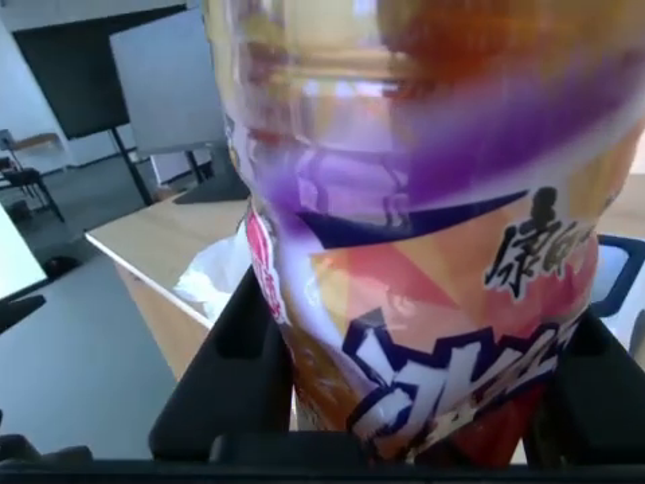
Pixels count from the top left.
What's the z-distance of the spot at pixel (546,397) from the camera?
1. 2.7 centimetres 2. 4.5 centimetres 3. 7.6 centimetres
3.
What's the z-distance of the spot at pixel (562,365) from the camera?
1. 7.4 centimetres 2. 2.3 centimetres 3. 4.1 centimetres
1.
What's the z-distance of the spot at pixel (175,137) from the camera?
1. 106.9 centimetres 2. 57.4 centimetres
1.
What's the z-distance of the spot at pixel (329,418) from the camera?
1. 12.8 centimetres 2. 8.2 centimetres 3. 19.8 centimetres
2.
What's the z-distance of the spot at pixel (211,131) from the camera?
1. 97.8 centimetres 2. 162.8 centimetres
1.
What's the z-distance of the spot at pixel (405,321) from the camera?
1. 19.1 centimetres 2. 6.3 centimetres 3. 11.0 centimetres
2.
